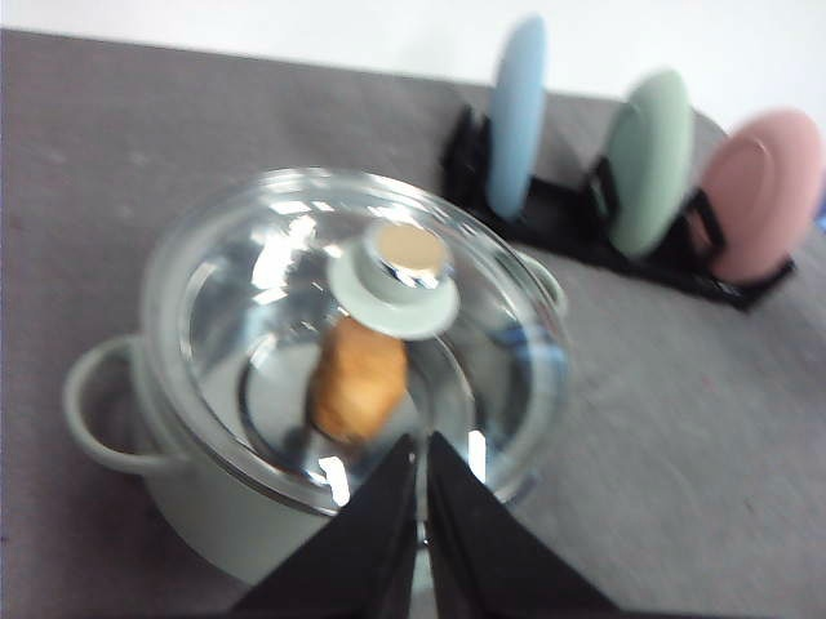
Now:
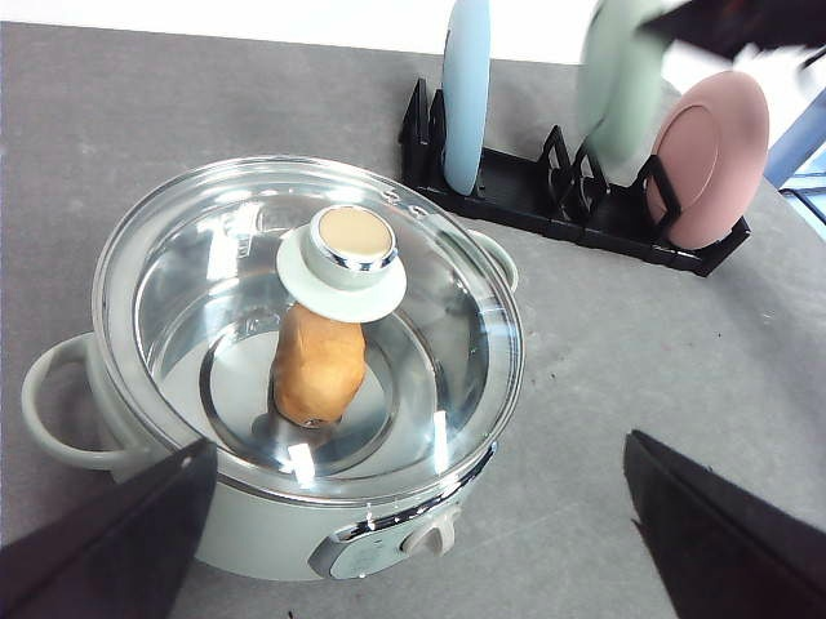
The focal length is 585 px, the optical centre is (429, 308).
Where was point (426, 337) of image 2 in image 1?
[465, 358]
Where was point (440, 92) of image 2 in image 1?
[489, 120]
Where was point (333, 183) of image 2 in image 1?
[386, 200]
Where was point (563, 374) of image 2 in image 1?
[599, 403]
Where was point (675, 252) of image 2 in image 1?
[717, 285]
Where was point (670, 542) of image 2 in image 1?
on the gripper
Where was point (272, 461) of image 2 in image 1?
[303, 473]
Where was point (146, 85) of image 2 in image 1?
[199, 101]
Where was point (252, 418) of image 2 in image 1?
[285, 429]
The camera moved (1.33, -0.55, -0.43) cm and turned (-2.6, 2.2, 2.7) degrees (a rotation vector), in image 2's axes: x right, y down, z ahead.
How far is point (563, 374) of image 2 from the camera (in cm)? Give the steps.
In image 1: (599, 403)
Lens distortion: small
Without the rotation = (599, 403) rotated by (2.6, -2.2, -2.7) degrees = (578, 368)
Parallax in x = 578 - 563 = 15 px
Pixels from centre = 578 - 429 = 149 px
Depth = (focal length × move right - pixels from centre × move ahead) / parallax = (585 × 1.33 - 149 × (-0.43)) / 15 = (778.05 - (-64.07)) / 15 = 842.12 / 15 = 56.1 cm
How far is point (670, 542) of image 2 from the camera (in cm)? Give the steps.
In image 1: it moves with the camera, so can't triangulate
Depth ≈ 10.4 cm
